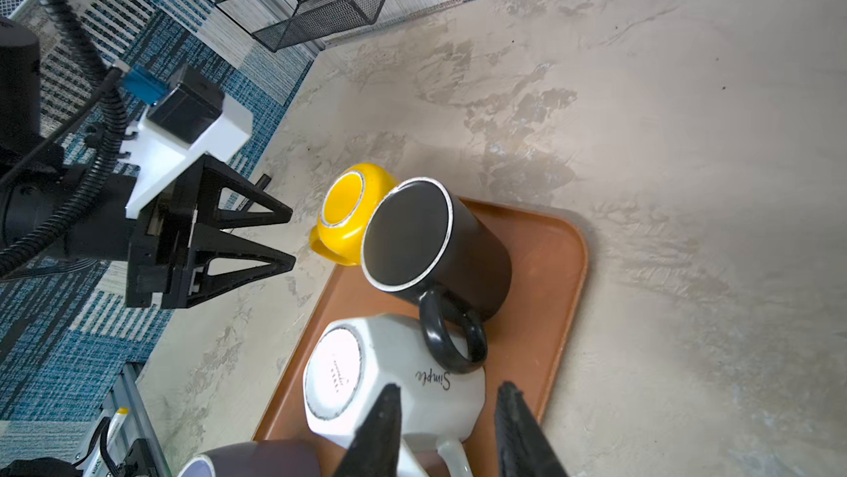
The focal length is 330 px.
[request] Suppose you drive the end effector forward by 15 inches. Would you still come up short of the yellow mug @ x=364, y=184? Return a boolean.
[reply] false
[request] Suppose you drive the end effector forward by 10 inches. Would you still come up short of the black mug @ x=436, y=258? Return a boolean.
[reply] false
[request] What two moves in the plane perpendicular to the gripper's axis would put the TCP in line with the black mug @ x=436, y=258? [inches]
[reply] 0.2 inches left, 1.0 inches down
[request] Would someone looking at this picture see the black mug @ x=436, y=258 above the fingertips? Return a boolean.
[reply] true
